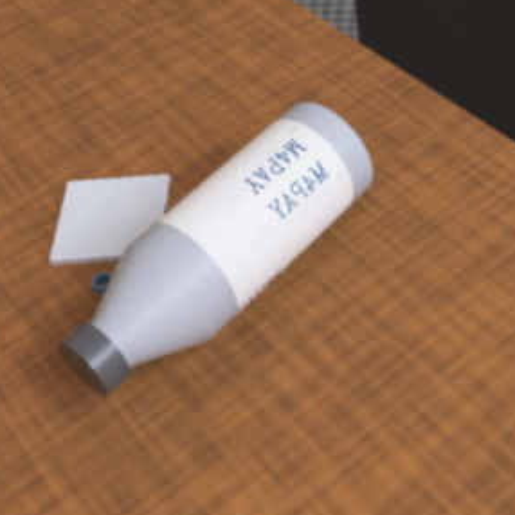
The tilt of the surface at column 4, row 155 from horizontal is 0°.
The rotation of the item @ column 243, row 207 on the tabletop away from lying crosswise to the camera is 48°.
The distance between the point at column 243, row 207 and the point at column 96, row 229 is 104 millimetres.
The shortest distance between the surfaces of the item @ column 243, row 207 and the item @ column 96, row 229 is 19 millimetres.
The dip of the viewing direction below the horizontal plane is 49°.
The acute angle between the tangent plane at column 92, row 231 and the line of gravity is 90°.
